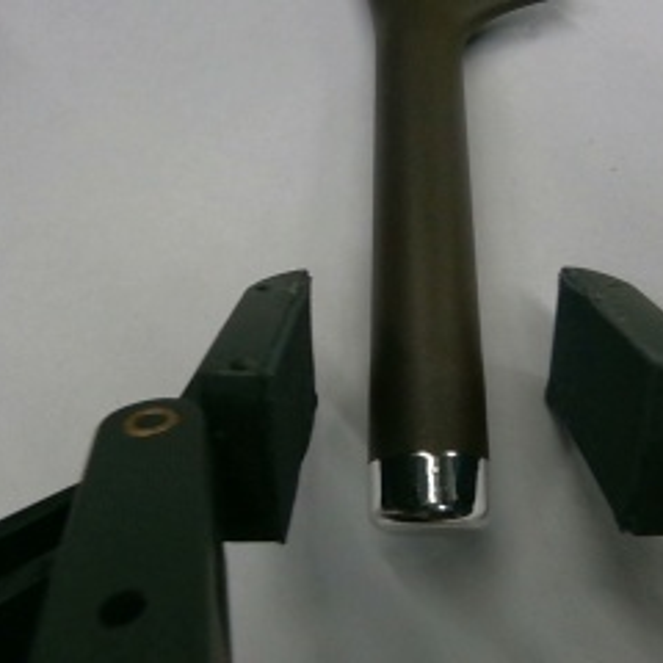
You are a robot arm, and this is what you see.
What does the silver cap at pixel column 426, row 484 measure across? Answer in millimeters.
10 millimeters
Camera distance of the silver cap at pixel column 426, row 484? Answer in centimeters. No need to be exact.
9 centimeters
